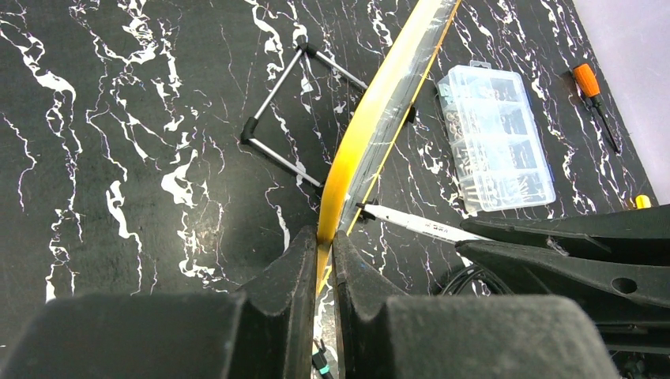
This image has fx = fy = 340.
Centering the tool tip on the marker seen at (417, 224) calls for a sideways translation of 0.059 meters to the right.
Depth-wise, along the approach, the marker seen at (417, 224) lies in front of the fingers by 0.041 meters.
